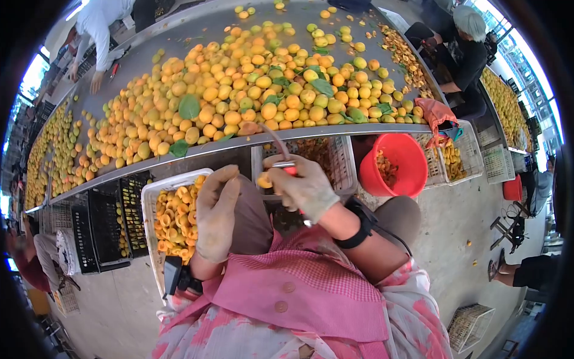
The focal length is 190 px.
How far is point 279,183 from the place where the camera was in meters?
0.288

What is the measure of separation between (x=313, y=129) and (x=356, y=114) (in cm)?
13.0

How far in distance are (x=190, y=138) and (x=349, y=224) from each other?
0.432 metres

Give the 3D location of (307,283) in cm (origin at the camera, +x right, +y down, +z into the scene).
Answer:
(3.0, 15.0, 23.8)

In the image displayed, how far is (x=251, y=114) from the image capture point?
45.9 cm

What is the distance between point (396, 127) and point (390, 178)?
0.480m

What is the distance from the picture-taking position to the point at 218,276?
259 mm

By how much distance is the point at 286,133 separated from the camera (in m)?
0.457

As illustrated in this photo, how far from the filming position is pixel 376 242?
0.847 ft

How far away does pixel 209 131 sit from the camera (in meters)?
0.472

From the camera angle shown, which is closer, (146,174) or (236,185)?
(236,185)

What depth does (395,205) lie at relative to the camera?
0.406 metres

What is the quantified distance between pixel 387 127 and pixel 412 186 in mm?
372

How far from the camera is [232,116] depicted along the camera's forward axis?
0.444m

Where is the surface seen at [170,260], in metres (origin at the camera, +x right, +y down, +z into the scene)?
(-0.183, 0.124, 0.229)

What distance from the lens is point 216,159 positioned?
2.889ft

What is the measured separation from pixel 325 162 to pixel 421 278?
2.327 feet

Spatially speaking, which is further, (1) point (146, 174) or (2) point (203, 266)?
(1) point (146, 174)

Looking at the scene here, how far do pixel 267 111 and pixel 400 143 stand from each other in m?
0.612

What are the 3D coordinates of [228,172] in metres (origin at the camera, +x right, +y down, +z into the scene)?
(-0.090, -0.011, 0.281)
